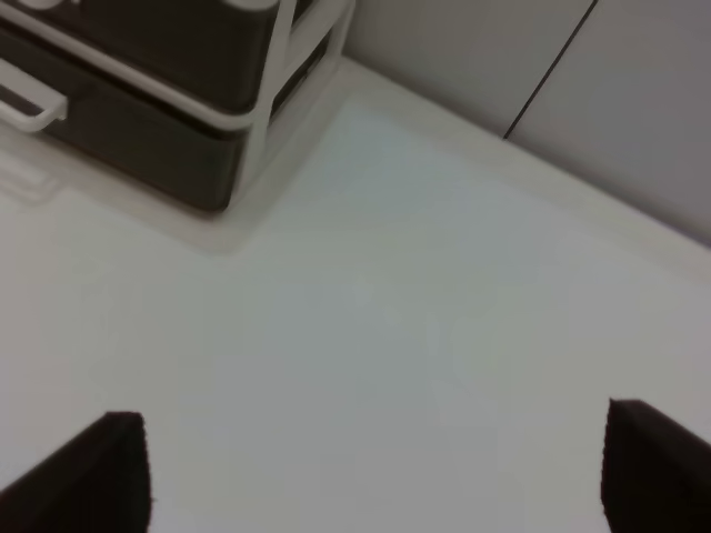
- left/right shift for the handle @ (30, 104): 0.209 meters to the left.
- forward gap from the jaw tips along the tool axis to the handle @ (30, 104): 0.367 meters.
